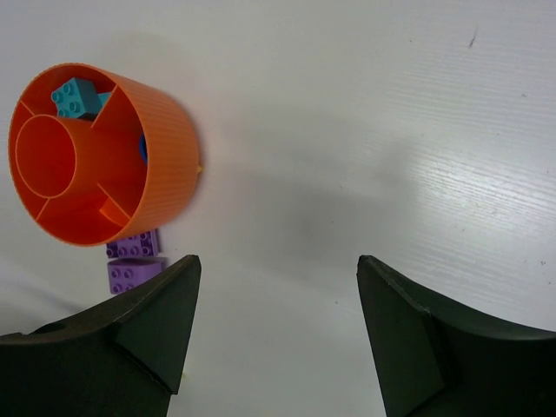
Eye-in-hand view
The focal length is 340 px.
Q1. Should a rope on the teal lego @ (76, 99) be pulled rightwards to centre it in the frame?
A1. yes

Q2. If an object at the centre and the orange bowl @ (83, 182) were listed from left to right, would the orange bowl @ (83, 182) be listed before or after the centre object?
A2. before

